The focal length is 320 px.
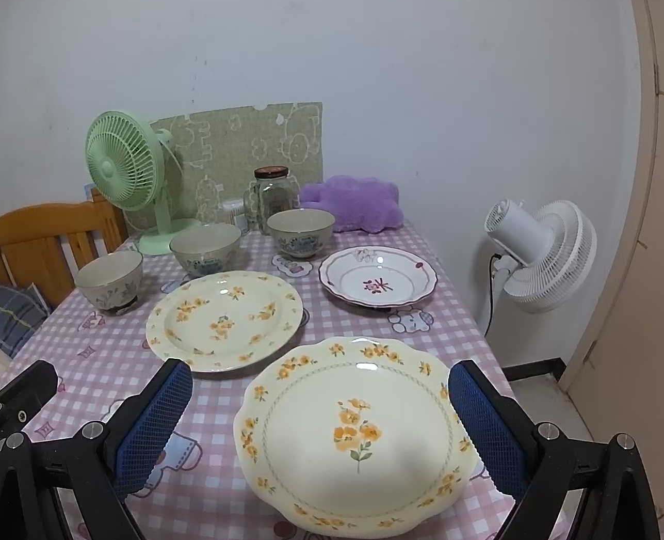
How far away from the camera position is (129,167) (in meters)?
0.471

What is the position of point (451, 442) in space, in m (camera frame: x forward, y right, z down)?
(0.234, 0.105, 0.150)

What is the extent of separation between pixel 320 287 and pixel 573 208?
59.8cm

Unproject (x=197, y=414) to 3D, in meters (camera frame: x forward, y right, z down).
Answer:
(0.279, -0.136, 0.148)

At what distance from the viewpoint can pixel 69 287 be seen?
81.1cm

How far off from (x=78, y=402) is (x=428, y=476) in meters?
0.385

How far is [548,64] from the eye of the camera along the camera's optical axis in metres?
0.570

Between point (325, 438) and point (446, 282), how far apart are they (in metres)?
0.335

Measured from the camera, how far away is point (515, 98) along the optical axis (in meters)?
0.628

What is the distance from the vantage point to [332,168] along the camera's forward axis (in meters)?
0.716

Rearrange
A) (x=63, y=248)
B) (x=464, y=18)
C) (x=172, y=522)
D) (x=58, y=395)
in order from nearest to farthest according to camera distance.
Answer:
(x=172, y=522)
(x=58, y=395)
(x=464, y=18)
(x=63, y=248)

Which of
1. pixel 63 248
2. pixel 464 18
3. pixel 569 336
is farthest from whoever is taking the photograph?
pixel 569 336

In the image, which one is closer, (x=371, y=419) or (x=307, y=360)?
(x=371, y=419)

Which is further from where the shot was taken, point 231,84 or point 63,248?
point 63,248

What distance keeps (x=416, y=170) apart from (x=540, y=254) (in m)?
0.355

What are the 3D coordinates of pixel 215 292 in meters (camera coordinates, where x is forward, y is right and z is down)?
(0.446, -0.171, 0.034)

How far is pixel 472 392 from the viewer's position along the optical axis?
0.090 metres

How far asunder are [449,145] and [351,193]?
0.284 meters

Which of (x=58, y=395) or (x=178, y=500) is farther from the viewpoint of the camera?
(x=58, y=395)

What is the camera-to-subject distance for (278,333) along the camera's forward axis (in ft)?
1.146

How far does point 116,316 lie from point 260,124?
506 millimetres

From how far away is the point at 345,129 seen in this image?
673mm

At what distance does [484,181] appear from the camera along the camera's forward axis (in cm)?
73.6
